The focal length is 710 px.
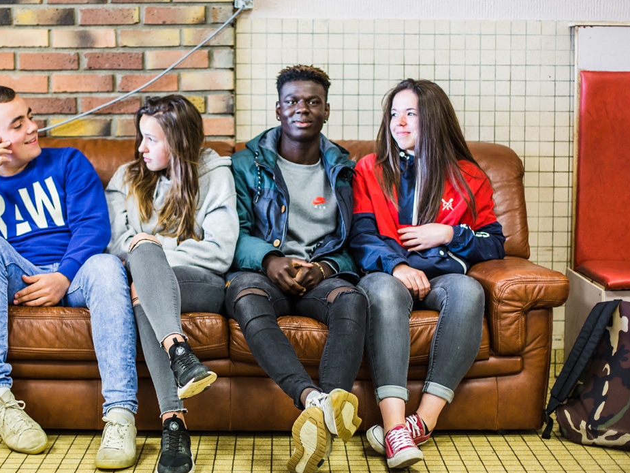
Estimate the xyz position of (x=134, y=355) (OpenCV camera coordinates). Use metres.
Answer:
(-0.49, 0.32, 1.89)

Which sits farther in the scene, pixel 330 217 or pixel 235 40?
pixel 235 40

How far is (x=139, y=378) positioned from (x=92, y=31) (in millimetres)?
1395

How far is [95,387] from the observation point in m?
1.99

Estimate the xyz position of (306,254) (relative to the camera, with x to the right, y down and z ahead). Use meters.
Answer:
(-0.03, 0.06, 2.25)

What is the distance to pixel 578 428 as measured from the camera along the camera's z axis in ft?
6.67

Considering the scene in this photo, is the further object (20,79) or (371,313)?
(20,79)

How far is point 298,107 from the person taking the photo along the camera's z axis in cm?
229

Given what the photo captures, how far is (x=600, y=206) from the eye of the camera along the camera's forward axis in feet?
9.04

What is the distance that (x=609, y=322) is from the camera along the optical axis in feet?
6.76

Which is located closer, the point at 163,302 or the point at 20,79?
the point at 163,302

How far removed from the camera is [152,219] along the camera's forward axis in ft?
7.21

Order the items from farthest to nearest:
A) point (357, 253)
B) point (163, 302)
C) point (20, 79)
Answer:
1. point (20, 79)
2. point (357, 253)
3. point (163, 302)

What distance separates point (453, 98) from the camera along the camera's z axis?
284 centimetres

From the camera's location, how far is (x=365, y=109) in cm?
281

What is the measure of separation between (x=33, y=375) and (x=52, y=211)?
53cm

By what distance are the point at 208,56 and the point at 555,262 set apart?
1.61 meters

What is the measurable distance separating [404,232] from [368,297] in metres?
0.35

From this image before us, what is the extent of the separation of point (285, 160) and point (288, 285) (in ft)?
1.74

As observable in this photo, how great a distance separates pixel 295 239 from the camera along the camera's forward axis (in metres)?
2.28

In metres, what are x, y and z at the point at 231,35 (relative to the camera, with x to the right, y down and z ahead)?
(-0.32, -0.77, 2.68)

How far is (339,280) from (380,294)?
0.15 meters

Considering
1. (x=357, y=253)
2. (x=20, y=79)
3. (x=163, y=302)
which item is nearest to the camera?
(x=163, y=302)
